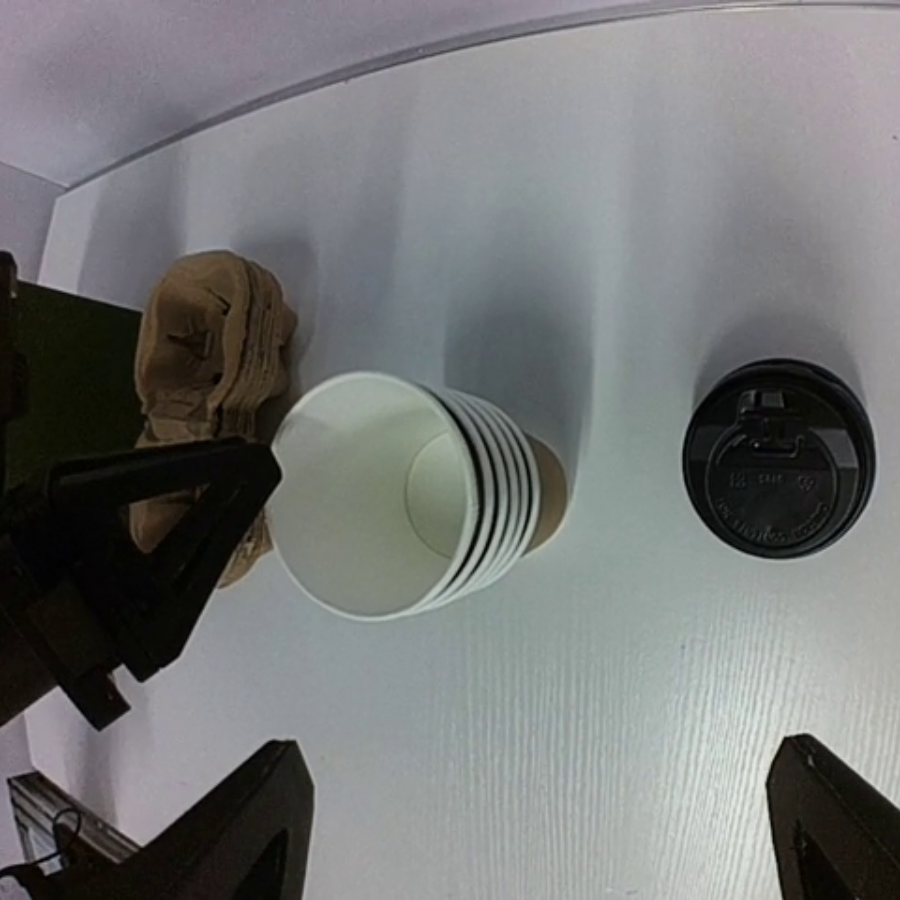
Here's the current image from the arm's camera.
If the image's left-right axis were reversed, which side of the round black domed plastic lid would the cup be on: left or right?
right

Reading across the image the way English is read, which one comes later, the cup or the round black domed plastic lid?
the round black domed plastic lid

